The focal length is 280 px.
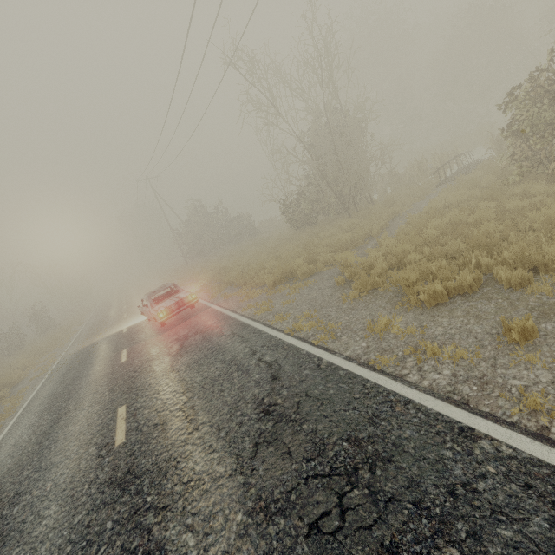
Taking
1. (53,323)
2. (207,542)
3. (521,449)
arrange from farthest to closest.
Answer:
(53,323) > (207,542) > (521,449)

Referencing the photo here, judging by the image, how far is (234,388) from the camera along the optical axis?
510cm

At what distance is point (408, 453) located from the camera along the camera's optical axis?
279cm

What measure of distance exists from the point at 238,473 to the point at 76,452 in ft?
13.2

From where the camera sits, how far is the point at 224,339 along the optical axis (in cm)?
758

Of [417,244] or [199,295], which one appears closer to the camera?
[417,244]

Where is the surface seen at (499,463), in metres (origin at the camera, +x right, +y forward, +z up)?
(1.94, 2.42, -1.62)

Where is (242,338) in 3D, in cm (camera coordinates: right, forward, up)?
(-91, 716, -158)

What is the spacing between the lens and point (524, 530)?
1972 millimetres

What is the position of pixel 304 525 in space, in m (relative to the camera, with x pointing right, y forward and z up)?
(0.25, 2.53, -2.27)

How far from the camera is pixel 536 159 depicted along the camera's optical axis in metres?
9.78

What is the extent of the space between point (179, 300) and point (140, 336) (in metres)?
2.52

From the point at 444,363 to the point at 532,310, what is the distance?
165 cm

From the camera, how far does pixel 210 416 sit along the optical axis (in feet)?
15.1

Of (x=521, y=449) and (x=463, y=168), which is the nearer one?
(x=521, y=449)

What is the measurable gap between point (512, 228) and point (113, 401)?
410 inches

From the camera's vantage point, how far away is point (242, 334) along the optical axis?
745 centimetres

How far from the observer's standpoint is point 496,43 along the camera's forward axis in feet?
83.3

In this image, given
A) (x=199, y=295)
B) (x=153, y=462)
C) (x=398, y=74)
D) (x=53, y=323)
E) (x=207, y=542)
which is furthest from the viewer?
(x=398, y=74)

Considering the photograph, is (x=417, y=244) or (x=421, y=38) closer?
(x=417, y=244)

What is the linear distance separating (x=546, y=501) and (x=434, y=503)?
0.77 metres
